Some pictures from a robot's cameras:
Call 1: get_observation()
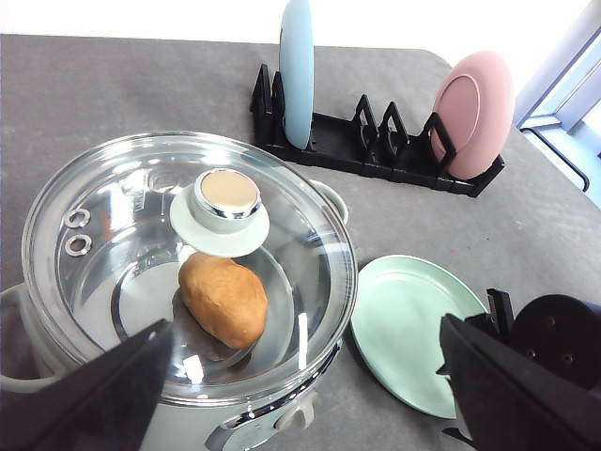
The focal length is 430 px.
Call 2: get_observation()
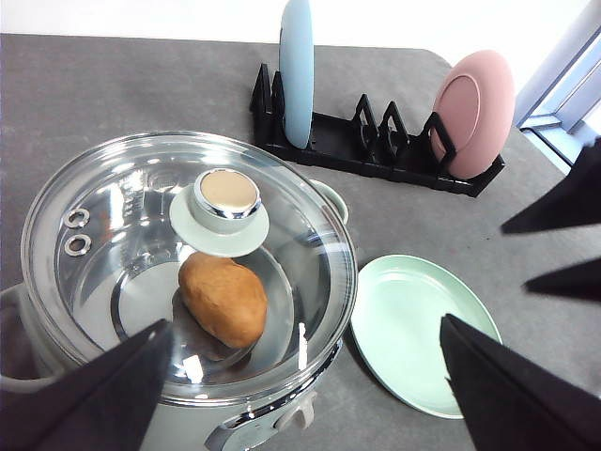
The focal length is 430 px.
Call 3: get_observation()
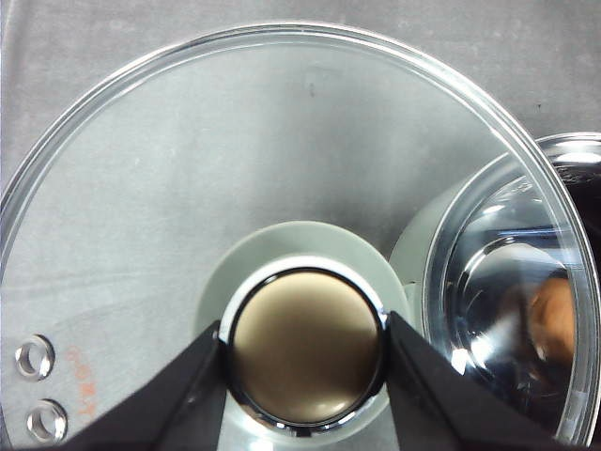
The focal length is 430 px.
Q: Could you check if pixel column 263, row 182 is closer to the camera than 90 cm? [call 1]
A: Yes.
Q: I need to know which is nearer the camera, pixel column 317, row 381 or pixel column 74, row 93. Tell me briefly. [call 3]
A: Closer: pixel column 317, row 381
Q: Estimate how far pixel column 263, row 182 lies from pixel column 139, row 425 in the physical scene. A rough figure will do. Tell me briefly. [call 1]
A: Estimated: 32 cm.
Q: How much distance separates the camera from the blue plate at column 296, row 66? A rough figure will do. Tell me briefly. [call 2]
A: Estimated at 51 cm.
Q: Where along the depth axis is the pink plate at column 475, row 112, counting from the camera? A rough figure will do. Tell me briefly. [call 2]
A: It's 64 cm away.
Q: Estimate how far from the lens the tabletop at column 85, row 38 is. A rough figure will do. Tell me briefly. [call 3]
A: Its depth is about 47 cm.
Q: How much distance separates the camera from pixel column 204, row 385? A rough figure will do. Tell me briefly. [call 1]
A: Looks like 27 cm.
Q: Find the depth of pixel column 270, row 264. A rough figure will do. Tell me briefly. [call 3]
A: Looks like 11 cm.
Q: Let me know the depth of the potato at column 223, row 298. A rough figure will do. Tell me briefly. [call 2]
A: Its depth is about 35 cm.
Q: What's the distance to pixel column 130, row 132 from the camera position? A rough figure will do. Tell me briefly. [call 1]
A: 57 cm from the camera.
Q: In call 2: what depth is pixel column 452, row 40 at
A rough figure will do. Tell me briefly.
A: That's 115 cm.
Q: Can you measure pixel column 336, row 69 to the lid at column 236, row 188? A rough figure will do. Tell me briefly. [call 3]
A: Estimated: 17 cm.
